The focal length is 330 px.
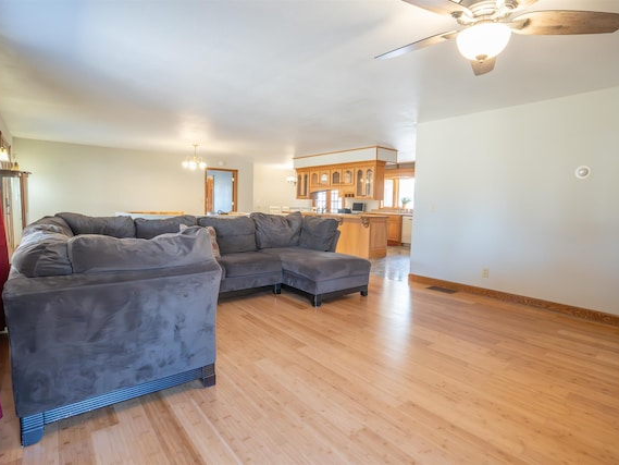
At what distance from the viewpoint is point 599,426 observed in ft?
5.73

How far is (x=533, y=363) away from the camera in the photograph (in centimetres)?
244

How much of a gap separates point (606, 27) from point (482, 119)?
9.01 feet

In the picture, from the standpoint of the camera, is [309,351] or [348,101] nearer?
[309,351]

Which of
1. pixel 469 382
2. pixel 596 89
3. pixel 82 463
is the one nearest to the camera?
pixel 82 463

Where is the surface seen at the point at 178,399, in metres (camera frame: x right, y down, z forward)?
(-0.76, 0.98, 1.94)

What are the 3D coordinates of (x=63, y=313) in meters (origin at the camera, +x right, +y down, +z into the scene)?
(-1.17, 0.38, 1.58)

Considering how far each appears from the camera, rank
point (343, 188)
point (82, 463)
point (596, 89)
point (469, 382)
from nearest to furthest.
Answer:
point (82, 463) → point (469, 382) → point (596, 89) → point (343, 188)

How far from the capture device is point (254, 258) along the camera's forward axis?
3.86 meters

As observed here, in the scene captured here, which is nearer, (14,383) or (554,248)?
(14,383)

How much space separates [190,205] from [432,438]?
881 cm

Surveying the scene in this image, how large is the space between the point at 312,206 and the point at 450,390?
7.66 meters

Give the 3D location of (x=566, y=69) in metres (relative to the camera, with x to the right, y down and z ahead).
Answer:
(2.22, -1.41, 2.79)

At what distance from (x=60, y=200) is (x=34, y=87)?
4.90 meters

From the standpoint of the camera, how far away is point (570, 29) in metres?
1.64

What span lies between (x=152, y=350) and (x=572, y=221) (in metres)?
4.20

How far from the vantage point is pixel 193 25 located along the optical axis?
2248 mm

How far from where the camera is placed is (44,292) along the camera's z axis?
5.02ft

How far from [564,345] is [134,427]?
3.25 m

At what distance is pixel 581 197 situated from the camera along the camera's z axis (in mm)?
3476

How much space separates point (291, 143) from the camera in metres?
6.71

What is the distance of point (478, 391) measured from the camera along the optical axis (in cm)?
205
